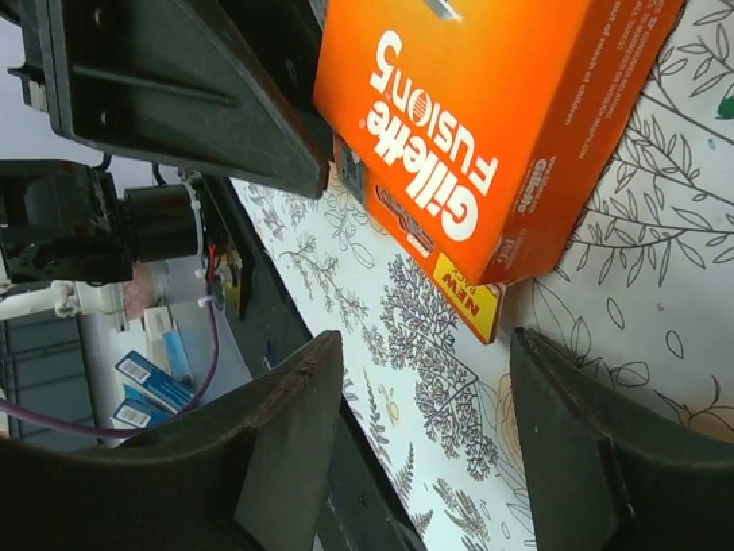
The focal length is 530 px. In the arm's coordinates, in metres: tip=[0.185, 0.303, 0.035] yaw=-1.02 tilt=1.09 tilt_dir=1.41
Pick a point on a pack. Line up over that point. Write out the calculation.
Pack: at (498, 93)
Where the gripper would land: (493, 325)
Offset right in the image ~ 0.027 m
Offset up in the image ~ 0.065 m
Image right, in the arm's axes = (cos(yaw), sin(yaw)) = (cos(-1.02), sin(-1.02)) = (0.523, -0.852)
Image up, in the arm's axes = (-sin(yaw), cos(yaw)) = (0.852, 0.523)
Move = offset right * image right + offset up * image up = 0.027 * (0.523, -0.852) + 0.065 * (0.852, 0.523) = (0.070, 0.011) m
New position = tip + move = (0.185, 0.303) + (0.070, 0.011) = (0.255, 0.314) m
Length of the move = sqrt(0.070**2 + 0.011**2) = 0.071 m
Lined up before moving (within 0.02 m)? 0.071 >= 0.02, so no
